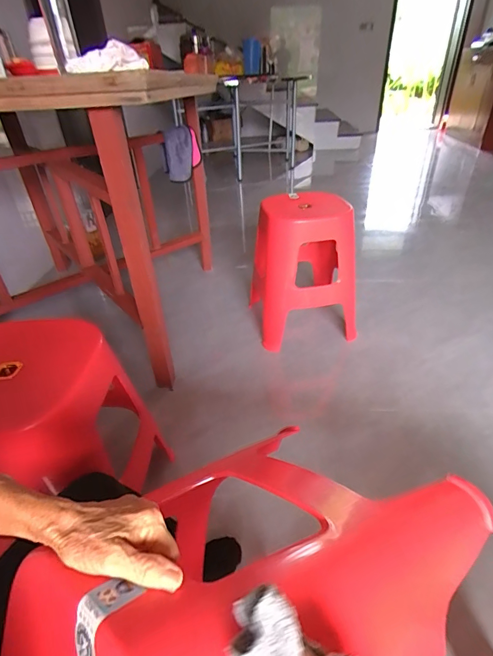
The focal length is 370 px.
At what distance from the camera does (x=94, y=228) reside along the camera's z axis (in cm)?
192.2

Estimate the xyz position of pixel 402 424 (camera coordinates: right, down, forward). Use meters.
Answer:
(0.438, 0.272, 1.039)

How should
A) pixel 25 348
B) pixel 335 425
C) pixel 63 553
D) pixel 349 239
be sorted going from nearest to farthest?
pixel 63 553, pixel 25 348, pixel 335 425, pixel 349 239

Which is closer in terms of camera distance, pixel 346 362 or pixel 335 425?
pixel 335 425

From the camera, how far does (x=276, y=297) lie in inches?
50.71

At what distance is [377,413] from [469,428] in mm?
237

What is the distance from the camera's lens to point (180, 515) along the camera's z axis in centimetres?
55.7

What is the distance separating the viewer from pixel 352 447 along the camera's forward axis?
983mm

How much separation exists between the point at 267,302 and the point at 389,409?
52.7 centimetres

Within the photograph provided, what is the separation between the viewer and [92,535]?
0.940ft

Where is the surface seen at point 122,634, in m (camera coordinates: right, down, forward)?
(-0.082, 0.203, 0.245)

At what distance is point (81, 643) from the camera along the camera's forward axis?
0.845 ft

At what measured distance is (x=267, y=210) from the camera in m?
1.333

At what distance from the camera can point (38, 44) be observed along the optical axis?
107.7 centimetres

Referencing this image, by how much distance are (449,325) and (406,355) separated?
11.32 inches

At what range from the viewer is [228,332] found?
4.772 ft

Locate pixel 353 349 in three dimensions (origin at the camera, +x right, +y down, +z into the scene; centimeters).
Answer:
(38.5, 7.7, 132.5)

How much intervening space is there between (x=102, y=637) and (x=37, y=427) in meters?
0.344

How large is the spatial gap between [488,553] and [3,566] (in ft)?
2.652

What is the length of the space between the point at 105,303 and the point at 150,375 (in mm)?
720

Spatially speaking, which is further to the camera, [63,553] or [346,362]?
[346,362]

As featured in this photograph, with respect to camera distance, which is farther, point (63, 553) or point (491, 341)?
point (491, 341)

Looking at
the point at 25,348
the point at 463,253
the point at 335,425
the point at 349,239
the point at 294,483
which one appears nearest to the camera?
the point at 294,483
